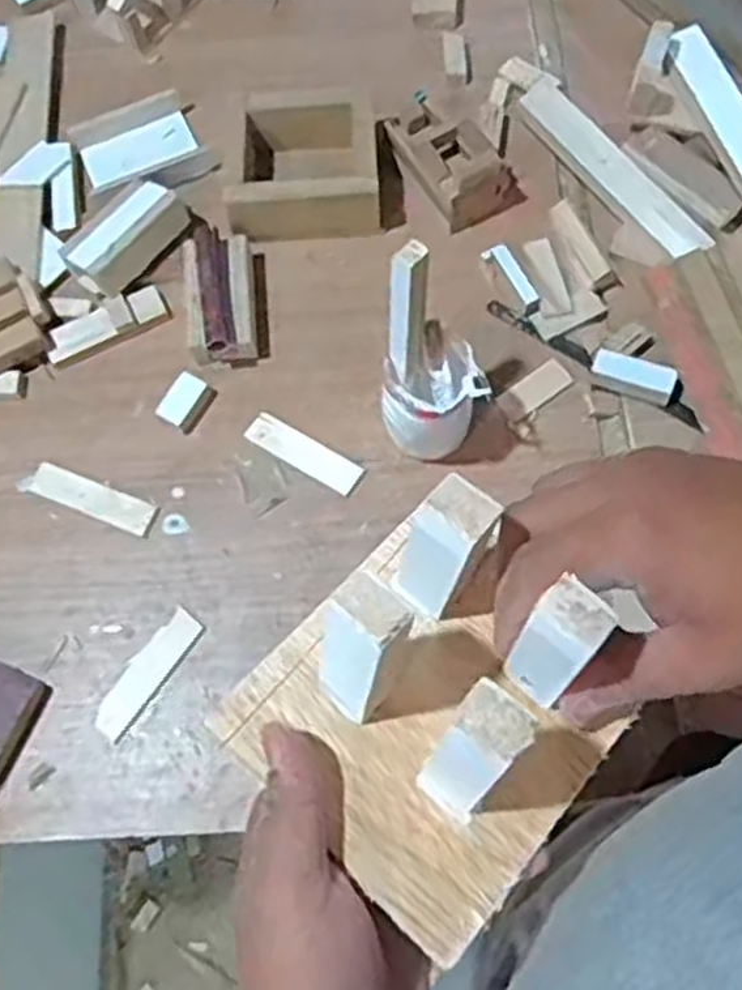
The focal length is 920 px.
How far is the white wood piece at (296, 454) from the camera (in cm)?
66.6
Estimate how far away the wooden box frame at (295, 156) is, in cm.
73.4
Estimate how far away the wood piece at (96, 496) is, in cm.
66.1
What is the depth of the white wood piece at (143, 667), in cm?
61.0
